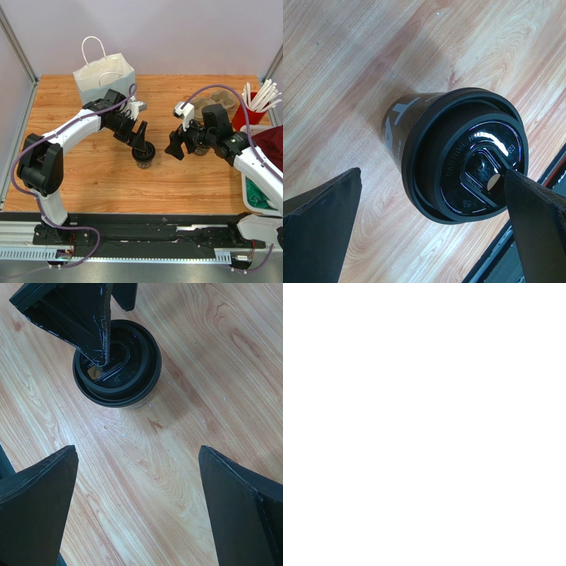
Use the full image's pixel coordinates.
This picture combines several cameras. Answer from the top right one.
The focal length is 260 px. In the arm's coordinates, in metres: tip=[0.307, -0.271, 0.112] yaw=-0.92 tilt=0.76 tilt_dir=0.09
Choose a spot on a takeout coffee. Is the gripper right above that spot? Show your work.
Takeout coffee: pixel (456, 154)
Going straight down, the gripper lands at: (432, 176)
Gap right in the image ~ 0.008 m
Gap up in the image ~ 0.015 m
Image right, in the arm's axes = (cos(yaw), sin(yaw)) = (cos(-0.92), sin(-0.92)) = (0.606, -0.796)
Image up, in the arm's axes = (-sin(yaw), cos(yaw)) = (0.796, 0.606)
Move = gap right * image right + gap up * image up = 0.008 * (0.606, -0.796) + 0.015 * (0.796, 0.606) = (0.017, 0.003) m
Target = tip + move = (0.307, -0.271) + (0.017, 0.003) = (0.324, -0.268) m
Distance to move = sqrt(0.017**2 + 0.003**2) = 0.017 m
Lined up (within 0.02 m)? 0.017 < 0.02, so yes
